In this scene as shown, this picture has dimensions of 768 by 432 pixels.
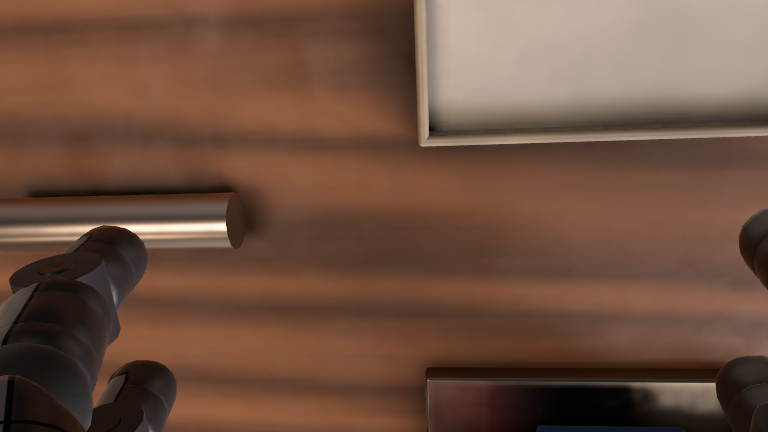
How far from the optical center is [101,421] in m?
0.121

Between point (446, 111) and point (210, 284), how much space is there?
15.6 centimetres

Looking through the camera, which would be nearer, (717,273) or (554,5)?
(554,5)

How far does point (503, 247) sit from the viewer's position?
0.284m

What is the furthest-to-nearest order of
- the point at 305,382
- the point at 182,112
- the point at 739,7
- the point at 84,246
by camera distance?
the point at 305,382, the point at 182,112, the point at 739,7, the point at 84,246

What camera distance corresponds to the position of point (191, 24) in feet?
0.864

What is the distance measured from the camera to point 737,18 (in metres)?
0.234

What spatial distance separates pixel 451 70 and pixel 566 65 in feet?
0.163

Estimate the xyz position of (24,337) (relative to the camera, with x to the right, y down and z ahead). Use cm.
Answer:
(-5.3, 1.8, 8.3)

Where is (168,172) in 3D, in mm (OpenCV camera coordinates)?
(-109, -22, 287)

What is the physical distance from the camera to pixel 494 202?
27.7 centimetres

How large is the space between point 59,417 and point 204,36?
0.229 metres

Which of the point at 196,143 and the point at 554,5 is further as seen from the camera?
the point at 196,143

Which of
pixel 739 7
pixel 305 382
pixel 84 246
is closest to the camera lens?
pixel 84 246

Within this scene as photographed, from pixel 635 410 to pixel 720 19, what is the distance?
192 mm

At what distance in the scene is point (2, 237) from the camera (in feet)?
0.901

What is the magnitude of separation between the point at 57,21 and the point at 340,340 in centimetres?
21.1

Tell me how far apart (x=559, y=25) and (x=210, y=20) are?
15.7cm

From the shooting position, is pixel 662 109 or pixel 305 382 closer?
pixel 662 109

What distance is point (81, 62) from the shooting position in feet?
0.896

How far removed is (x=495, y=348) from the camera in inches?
11.89

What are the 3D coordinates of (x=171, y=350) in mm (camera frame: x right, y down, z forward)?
(-120, 76, 319)

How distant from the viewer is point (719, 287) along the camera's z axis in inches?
11.07
